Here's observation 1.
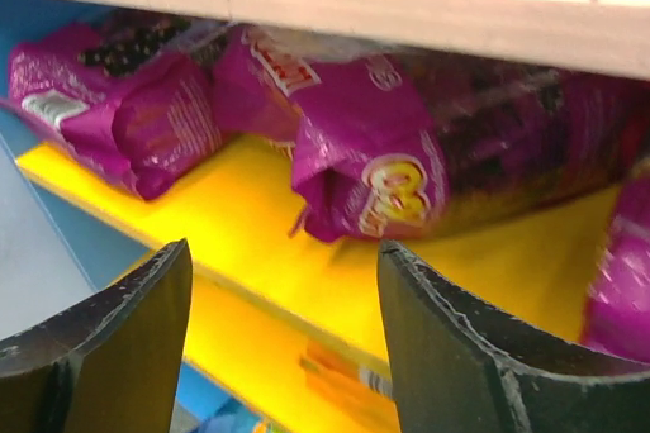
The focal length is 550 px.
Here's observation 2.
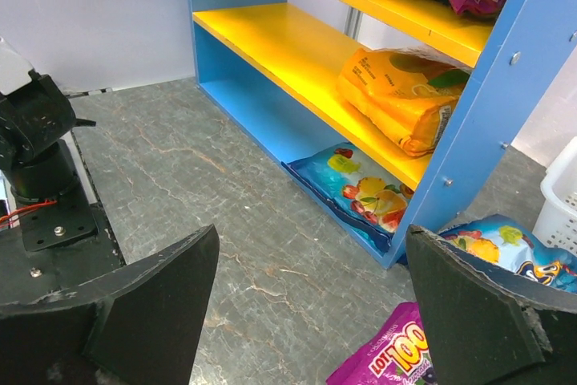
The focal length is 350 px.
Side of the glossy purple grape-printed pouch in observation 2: right.
